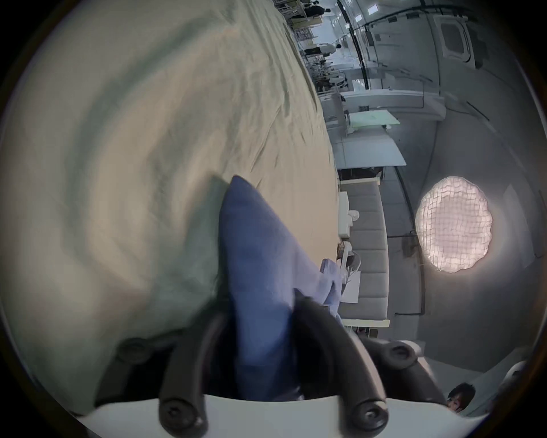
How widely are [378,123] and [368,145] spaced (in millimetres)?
831

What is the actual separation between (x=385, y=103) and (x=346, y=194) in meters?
5.935

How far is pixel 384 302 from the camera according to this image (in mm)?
787

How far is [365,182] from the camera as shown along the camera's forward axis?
1263mm

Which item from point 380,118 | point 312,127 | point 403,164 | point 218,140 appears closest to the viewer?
point 218,140

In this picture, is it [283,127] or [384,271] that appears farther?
[384,271]

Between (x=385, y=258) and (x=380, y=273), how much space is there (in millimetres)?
109

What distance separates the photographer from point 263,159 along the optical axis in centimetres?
14.5

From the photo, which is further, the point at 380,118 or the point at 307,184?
the point at 380,118

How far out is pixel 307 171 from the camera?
30.4 cm

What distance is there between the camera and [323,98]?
14.814 ft

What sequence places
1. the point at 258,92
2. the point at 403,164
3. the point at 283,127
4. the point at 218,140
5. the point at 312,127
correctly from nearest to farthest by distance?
the point at 218,140 → the point at 258,92 → the point at 283,127 → the point at 312,127 → the point at 403,164

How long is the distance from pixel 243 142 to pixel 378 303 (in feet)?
3.750

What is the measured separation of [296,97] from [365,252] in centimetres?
104.4

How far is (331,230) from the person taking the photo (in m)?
0.622

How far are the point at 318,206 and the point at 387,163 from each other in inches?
119.09

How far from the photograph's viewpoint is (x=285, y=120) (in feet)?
0.693

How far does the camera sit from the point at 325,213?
0.487 m

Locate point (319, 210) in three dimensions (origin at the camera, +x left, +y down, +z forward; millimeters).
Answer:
(-116, -25, 402)

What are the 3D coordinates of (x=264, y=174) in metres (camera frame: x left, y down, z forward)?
(0.009, -0.043, 0.150)

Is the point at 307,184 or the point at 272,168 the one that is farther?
the point at 307,184

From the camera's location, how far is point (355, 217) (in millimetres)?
970

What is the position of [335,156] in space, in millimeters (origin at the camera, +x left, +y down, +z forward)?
(-1291, -1332, 3088)
